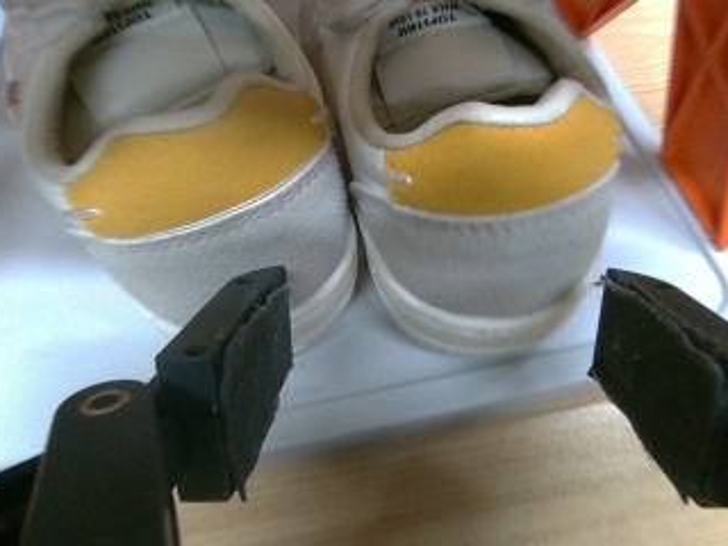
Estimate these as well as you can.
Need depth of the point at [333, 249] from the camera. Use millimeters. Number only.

98

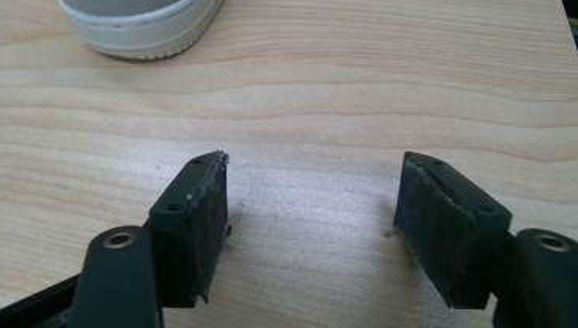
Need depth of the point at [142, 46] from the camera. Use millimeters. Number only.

132

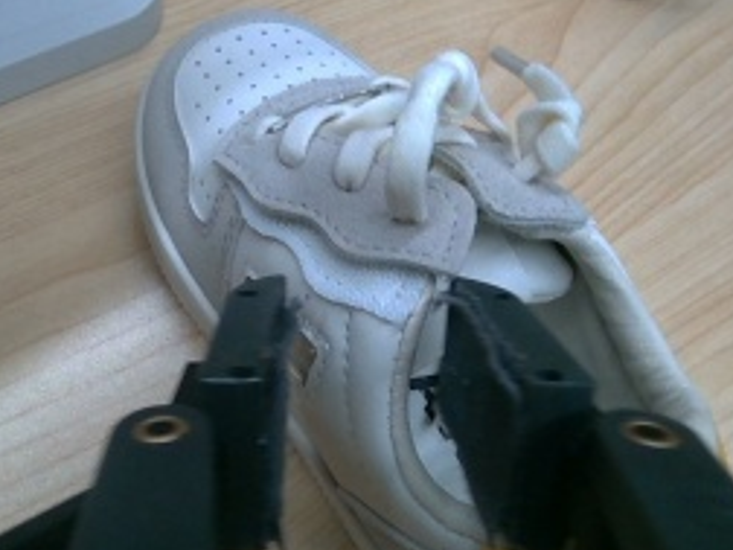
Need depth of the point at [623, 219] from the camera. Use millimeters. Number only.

206

